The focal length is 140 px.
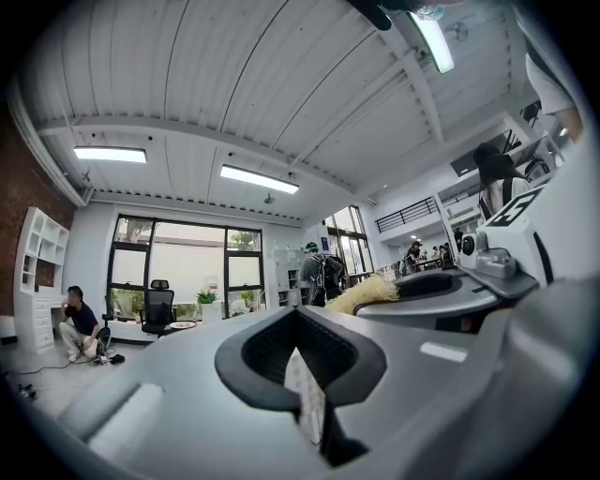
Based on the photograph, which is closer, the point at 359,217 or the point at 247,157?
the point at 247,157

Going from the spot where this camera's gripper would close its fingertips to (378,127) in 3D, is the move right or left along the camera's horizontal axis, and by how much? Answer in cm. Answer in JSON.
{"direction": "right", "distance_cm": 113.8}

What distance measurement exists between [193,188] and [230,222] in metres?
1.18

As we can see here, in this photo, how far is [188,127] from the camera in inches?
45.08

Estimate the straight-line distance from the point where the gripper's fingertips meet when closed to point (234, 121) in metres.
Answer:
2.02

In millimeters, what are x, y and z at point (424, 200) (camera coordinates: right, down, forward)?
(6680, -1933, 5765)

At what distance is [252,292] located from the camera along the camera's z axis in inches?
127.37

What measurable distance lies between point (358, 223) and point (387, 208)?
7.226ft

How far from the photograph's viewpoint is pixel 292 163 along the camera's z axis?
1902 mm

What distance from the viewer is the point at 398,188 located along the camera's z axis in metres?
6.86

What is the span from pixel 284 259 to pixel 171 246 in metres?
2.58

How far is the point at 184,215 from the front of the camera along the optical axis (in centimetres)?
256.6

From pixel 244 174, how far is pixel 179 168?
1215mm

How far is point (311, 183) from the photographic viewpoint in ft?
8.89

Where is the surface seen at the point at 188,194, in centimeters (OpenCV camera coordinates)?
(-219.8, -87.4, 242.5)

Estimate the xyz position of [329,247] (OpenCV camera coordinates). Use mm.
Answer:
(1189, 390, 4955)

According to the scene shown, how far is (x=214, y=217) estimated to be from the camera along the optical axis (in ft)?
9.72

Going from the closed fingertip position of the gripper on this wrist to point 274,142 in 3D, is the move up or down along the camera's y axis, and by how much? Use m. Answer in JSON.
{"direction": "up", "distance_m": 1.366}

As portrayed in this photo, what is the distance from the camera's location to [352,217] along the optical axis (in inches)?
280.94

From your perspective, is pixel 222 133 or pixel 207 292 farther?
pixel 222 133

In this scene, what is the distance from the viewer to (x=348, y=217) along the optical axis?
6.99 m

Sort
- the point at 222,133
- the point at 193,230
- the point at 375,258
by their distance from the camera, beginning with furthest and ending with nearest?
the point at 375,258 > the point at 193,230 > the point at 222,133

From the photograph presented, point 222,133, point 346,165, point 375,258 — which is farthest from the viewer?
point 375,258

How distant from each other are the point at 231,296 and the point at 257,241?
157.1 cm

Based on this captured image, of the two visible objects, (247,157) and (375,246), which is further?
(375,246)

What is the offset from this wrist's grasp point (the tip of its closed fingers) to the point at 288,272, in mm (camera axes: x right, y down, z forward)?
(-191, 754, 3051)

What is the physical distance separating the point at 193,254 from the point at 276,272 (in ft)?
6.25
